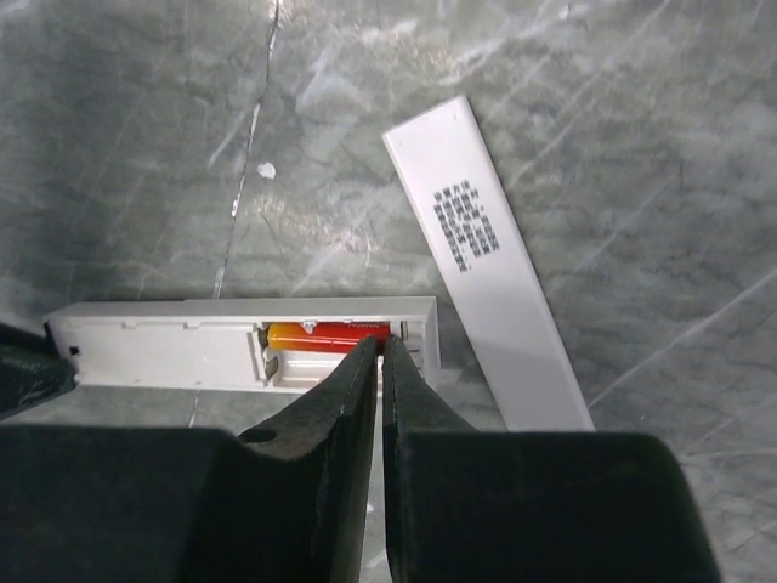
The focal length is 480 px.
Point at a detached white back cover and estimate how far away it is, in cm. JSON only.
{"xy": [438, 152], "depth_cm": 14.7}
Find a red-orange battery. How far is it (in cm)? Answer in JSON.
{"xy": [330, 337], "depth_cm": 15.9}
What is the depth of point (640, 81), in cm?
13.5
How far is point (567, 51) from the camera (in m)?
0.14
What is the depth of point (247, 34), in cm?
15.5
